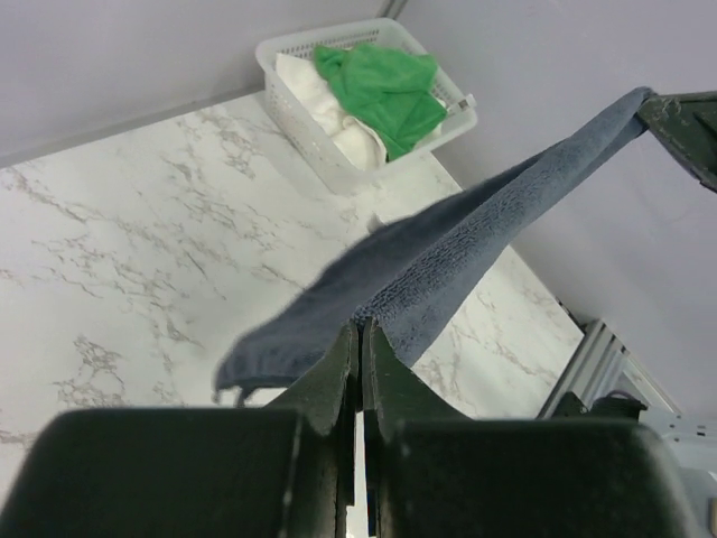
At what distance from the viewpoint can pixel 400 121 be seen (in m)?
0.73

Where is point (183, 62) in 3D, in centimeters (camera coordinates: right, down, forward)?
(-24.6, -28.2, 58.8)

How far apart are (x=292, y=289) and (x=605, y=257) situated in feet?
1.92

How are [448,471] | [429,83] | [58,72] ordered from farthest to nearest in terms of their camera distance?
[429,83] → [58,72] → [448,471]

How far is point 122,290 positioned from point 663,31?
2.587ft

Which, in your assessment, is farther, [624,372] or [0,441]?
[624,372]

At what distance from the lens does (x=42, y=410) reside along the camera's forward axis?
0.42 metres

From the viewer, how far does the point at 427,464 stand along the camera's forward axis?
3.2 centimetres

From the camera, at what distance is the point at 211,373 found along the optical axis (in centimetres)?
51.0

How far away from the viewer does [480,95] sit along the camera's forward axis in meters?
0.81

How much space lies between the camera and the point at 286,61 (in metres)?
0.67

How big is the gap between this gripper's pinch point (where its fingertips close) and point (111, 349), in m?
0.43

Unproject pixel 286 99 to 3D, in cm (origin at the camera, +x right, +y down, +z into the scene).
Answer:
(-11.4, -24.9, 63.5)

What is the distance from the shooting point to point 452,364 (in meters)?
0.67

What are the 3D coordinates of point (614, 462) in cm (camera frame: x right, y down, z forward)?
(1.8, 1.4, 3.1)

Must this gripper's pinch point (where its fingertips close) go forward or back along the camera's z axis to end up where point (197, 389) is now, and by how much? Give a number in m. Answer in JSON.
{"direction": "forward", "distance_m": 0.347}

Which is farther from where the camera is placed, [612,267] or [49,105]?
[612,267]

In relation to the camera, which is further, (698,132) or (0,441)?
(0,441)

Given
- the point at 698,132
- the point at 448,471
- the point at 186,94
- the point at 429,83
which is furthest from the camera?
the point at 429,83

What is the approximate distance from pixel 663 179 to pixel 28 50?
2.799 feet

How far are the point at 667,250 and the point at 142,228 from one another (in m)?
0.81

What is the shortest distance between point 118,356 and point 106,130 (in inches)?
12.19

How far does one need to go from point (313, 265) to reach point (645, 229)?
568mm

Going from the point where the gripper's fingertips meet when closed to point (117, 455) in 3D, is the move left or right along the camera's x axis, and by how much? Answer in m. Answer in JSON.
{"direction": "left", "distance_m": 0.016}

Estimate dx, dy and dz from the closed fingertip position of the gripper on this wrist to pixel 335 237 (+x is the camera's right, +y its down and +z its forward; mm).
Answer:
(-43, -70, 525)

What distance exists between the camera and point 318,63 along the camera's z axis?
2.322ft

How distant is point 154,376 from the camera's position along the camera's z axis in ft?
1.58
